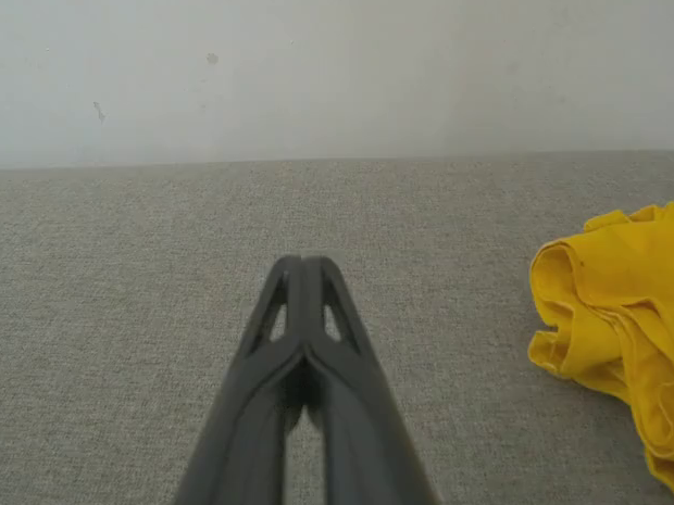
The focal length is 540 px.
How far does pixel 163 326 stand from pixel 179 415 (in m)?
0.051

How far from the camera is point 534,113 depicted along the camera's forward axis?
49.3cm

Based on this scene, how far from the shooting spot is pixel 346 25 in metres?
0.444

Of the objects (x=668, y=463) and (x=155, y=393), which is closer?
(x=668, y=463)

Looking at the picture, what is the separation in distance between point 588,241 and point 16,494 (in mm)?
240

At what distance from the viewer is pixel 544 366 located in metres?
0.215

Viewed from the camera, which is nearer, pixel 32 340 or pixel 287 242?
pixel 32 340

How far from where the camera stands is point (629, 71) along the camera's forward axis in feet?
1.522

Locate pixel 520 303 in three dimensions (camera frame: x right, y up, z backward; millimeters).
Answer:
(86, -24, -261)

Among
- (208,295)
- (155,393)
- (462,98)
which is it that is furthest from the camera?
(462,98)

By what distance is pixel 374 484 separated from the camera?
0.064m

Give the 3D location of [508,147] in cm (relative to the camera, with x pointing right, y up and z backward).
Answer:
(16.2, 10.1, -51.4)

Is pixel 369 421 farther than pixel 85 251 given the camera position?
No

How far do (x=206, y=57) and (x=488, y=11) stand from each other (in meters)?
0.247

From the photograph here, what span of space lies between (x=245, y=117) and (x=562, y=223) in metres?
0.307

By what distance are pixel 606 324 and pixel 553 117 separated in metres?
0.342

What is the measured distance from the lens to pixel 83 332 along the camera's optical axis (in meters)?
0.247

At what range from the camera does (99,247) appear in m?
0.303

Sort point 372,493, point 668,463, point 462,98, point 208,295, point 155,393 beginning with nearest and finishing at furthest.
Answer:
1. point 372,493
2. point 668,463
3. point 155,393
4. point 208,295
5. point 462,98

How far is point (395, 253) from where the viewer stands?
29.2cm

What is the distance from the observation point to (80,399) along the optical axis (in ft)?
0.717

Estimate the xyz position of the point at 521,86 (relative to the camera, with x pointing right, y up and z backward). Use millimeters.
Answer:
(164, 149, -476)

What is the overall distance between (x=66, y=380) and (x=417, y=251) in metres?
0.180
